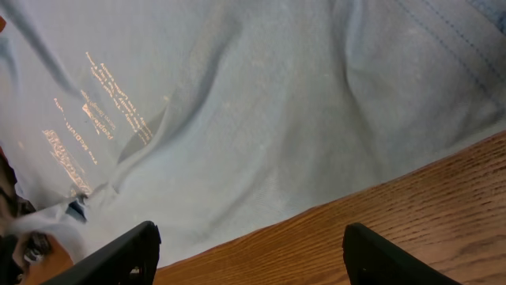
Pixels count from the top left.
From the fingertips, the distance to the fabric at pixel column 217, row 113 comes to 11.9 centimeters.
